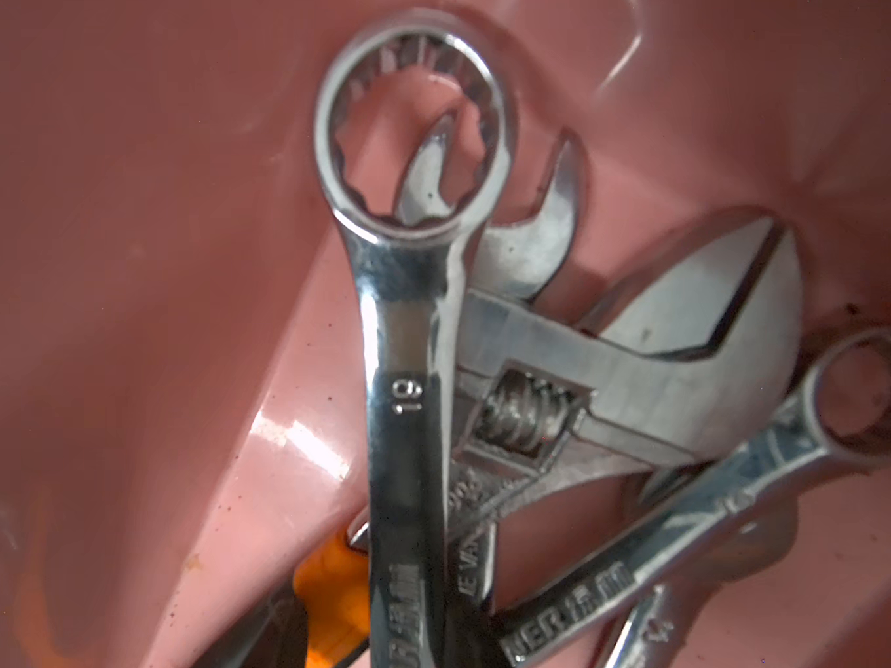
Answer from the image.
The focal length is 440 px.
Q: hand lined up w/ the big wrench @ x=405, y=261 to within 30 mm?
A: no
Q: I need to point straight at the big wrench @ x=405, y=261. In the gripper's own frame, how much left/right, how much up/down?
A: 3 mm to the right, 71 mm up
